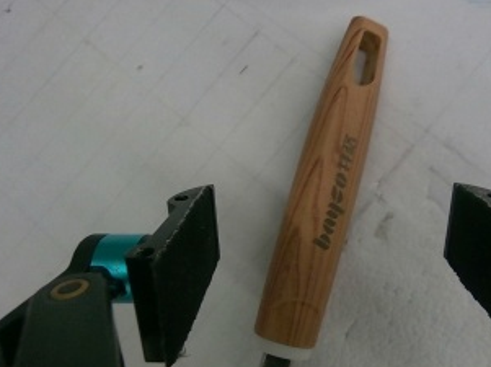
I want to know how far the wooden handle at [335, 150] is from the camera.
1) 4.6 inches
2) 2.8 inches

1) 4.6 inches

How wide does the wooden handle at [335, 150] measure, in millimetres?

21 millimetres.

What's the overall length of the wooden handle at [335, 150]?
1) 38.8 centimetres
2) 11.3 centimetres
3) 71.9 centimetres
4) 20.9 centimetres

2) 11.3 centimetres

